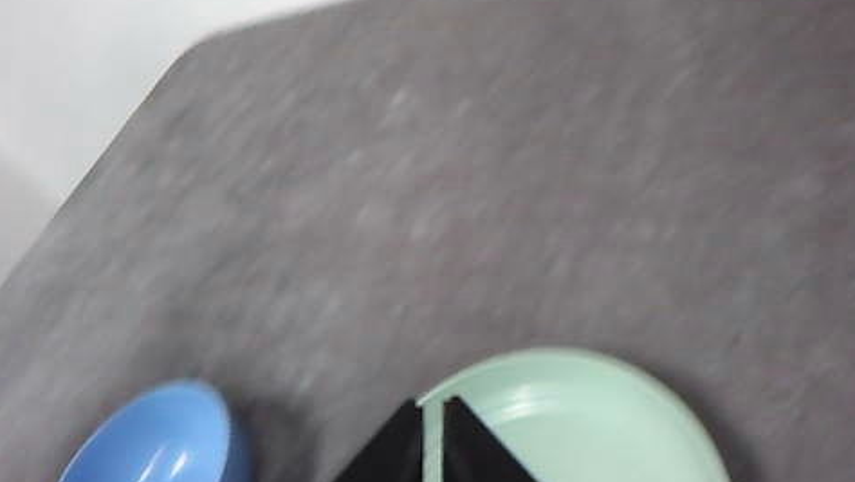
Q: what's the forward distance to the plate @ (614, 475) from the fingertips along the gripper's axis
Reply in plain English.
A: 21.4 cm in the pointing direction.
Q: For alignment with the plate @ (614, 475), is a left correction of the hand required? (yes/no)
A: No
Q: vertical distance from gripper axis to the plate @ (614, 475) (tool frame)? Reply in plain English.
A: Should be 17.6 cm down.
